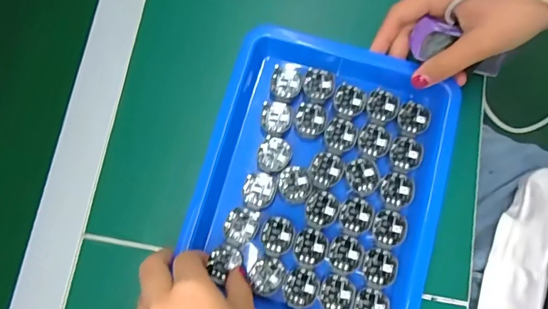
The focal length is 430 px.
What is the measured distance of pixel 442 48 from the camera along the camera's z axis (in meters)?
0.317

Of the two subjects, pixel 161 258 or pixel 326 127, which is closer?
pixel 161 258

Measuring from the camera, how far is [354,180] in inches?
12.98

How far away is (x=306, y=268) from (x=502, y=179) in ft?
0.821

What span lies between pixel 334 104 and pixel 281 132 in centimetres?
4.9

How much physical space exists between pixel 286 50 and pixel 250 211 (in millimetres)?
130

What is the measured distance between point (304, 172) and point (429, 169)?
96mm

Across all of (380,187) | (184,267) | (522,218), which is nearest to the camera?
(184,267)

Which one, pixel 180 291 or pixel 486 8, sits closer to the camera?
pixel 180 291

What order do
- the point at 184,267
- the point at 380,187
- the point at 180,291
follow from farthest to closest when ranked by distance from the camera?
the point at 380,187 > the point at 184,267 > the point at 180,291

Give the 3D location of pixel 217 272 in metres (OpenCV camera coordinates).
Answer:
(-0.041, 0.086, 0.315)

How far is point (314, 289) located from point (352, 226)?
0.054m

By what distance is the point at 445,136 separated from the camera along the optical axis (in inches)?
13.18

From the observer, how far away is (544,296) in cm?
32.1

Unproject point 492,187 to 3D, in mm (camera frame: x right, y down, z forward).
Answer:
(224, 34, 439)

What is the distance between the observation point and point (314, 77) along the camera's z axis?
0.346m

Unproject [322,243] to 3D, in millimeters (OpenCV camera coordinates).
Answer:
(36, 66, 320)

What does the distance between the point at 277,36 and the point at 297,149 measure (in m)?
0.090

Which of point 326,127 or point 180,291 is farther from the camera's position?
point 326,127

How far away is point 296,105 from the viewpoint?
1.119ft

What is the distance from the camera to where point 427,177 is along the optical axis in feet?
1.080

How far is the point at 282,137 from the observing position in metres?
0.336

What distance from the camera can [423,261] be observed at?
1.035ft
